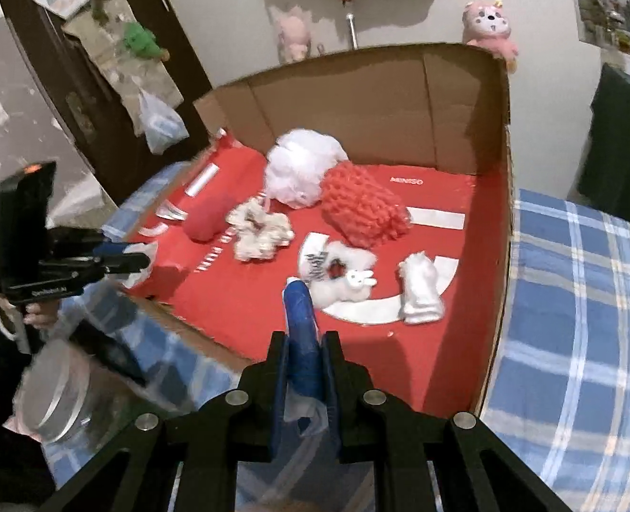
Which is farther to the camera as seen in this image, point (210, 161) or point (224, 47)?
point (224, 47)

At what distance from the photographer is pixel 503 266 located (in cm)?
12.2

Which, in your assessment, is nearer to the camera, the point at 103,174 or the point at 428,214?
the point at 428,214

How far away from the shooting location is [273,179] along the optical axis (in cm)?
29.3

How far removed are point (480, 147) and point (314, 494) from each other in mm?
316

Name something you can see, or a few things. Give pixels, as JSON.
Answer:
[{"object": "blue plaid tablecloth", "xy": [591, 319]}]

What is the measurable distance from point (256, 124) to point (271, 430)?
1.238ft

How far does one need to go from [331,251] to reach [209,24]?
1.542 metres

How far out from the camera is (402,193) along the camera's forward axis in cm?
28.5

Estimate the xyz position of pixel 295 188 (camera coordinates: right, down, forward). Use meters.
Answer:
(-0.019, -0.068, 0.290)

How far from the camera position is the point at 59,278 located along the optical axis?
16.7cm

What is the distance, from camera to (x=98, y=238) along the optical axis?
0.238 metres

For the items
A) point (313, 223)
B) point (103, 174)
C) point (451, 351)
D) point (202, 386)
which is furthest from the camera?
point (103, 174)

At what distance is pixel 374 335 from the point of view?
0.639ft

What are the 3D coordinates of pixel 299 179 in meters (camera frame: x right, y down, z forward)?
(-0.015, -0.076, 0.284)

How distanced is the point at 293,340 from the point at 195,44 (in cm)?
174.2

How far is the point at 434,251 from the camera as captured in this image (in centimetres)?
22.7

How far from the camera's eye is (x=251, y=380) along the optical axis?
8.7 centimetres
